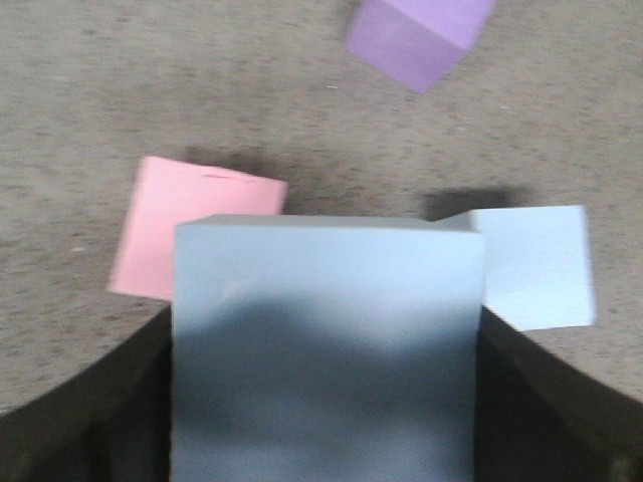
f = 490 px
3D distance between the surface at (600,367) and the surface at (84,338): 300 millimetres.
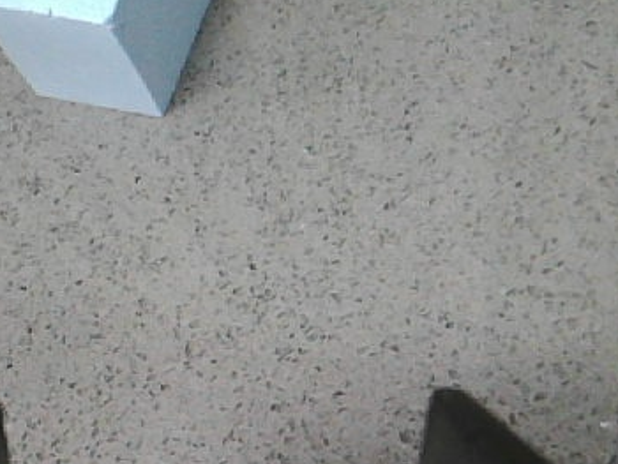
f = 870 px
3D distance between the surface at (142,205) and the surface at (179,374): 69 millimetres.
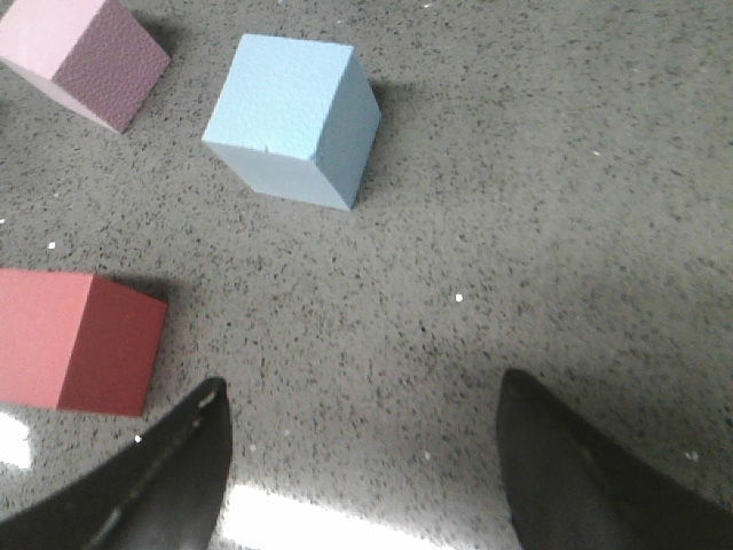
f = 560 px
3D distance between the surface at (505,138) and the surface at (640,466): 236 millimetres.
